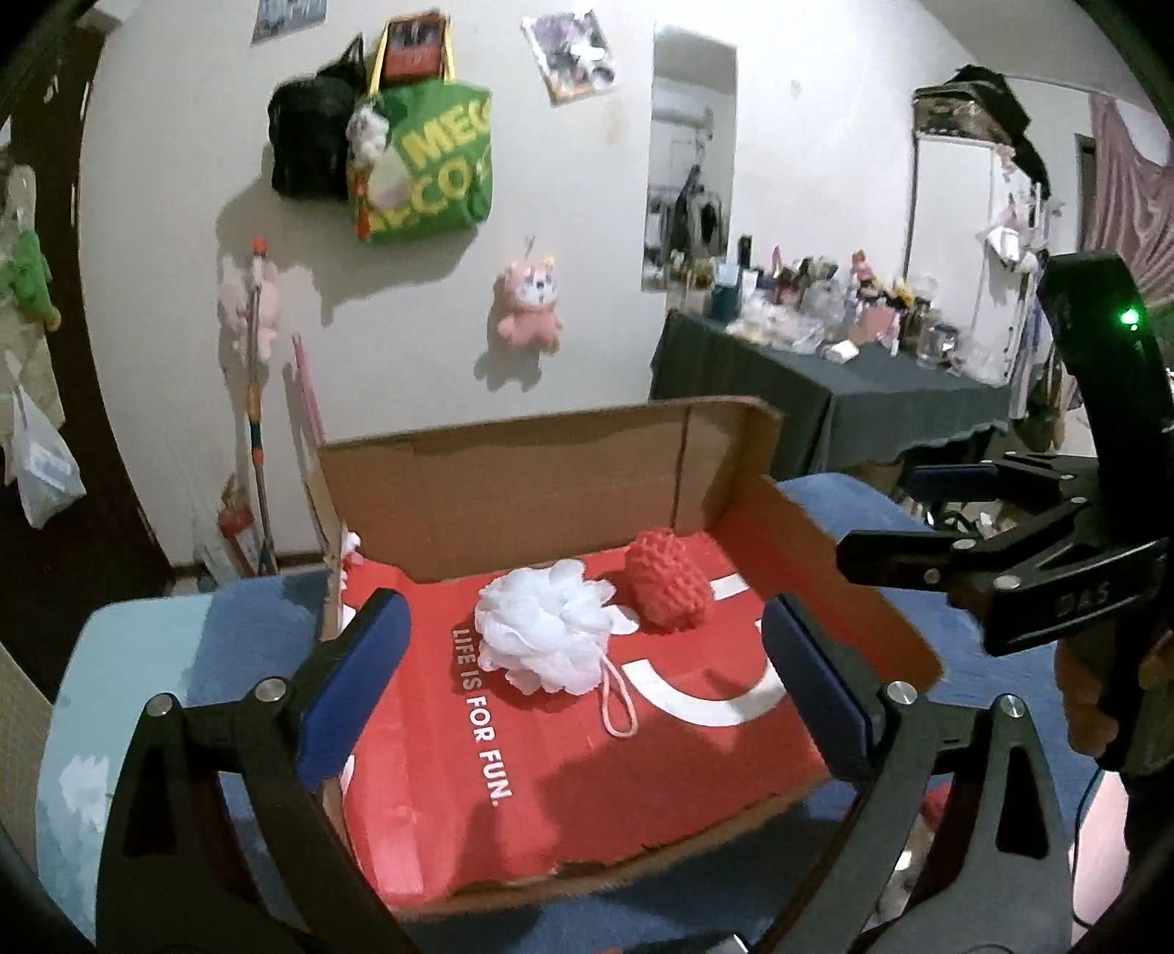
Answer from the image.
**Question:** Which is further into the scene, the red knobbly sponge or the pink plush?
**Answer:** The more distant is the pink plush.

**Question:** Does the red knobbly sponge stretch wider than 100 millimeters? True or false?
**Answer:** False

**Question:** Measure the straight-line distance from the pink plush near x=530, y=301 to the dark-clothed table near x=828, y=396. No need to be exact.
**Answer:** ~717 millimeters

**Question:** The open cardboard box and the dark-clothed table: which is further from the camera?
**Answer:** The more distant is the dark-clothed table.

